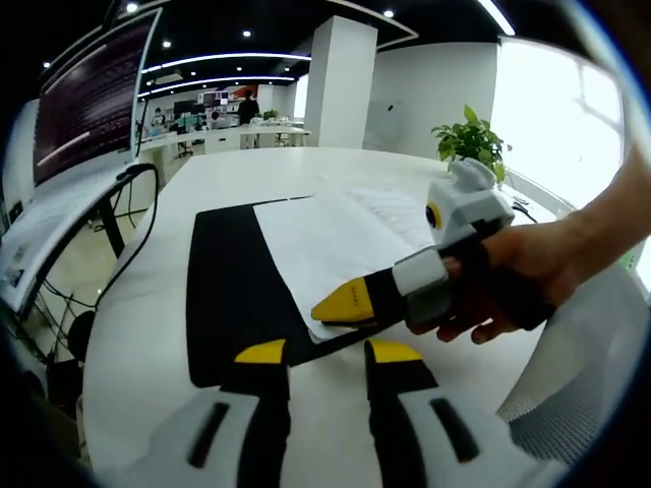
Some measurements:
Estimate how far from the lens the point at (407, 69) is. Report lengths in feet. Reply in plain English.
The point at (407, 69) lies at roughly 7.9 feet from the camera.

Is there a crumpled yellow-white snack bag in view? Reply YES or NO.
NO.

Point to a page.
(326, 238)

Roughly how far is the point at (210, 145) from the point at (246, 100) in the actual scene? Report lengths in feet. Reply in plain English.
From the point at (210, 145) to the point at (246, 100) it is 8.3 feet.

